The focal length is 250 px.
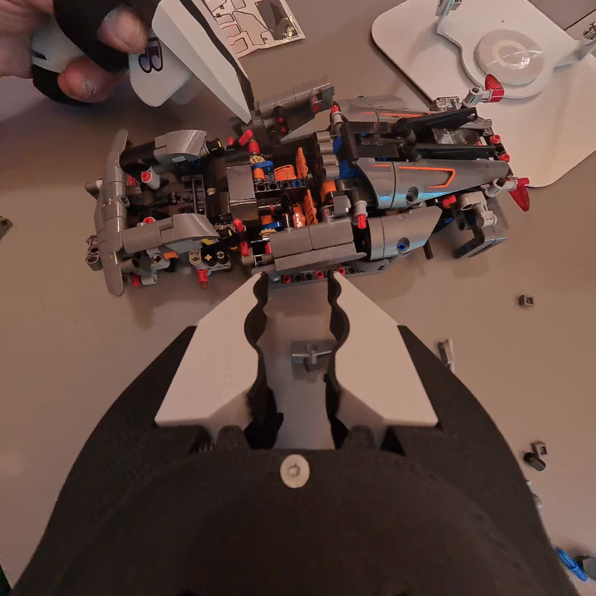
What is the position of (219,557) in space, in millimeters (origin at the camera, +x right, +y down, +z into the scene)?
(-12, 41, 39)

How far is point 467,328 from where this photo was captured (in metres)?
0.18

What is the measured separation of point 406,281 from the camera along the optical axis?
0.629 feet

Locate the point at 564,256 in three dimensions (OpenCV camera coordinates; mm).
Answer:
(213, -33, 200)

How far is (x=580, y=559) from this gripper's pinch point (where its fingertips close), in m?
0.25

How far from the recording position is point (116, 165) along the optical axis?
0.16 meters

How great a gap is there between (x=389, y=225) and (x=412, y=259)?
0.06 m

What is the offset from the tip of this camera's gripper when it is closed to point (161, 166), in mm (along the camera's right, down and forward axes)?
(-89, -70, 9)

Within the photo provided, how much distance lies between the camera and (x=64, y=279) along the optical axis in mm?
181

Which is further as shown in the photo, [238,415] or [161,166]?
[161,166]

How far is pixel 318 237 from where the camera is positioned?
14.3 cm

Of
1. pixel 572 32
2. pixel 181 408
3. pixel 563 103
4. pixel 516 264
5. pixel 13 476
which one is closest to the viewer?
pixel 181 408

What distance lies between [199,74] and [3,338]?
8.49 inches

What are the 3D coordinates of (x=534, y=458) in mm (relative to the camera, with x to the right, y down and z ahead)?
(153, 103, 162)

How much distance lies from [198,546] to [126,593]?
1.0cm

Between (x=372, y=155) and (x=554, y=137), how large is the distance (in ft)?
0.69

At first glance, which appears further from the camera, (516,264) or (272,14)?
(272,14)

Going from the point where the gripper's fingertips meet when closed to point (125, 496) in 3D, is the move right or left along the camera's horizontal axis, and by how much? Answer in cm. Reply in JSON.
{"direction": "left", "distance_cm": 3.4}

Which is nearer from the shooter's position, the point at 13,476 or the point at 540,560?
the point at 540,560

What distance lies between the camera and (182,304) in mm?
181

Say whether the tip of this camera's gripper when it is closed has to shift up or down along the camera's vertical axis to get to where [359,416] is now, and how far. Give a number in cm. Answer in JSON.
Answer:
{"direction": "down", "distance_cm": 4.7}

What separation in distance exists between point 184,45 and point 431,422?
0.21m

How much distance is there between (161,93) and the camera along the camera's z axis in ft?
0.54

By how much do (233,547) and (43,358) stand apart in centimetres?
20.7

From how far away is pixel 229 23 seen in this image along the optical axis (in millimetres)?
239

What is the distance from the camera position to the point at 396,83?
0.23 m

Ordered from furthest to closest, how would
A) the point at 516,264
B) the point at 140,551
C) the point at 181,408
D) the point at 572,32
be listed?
the point at 572,32
the point at 516,264
the point at 181,408
the point at 140,551
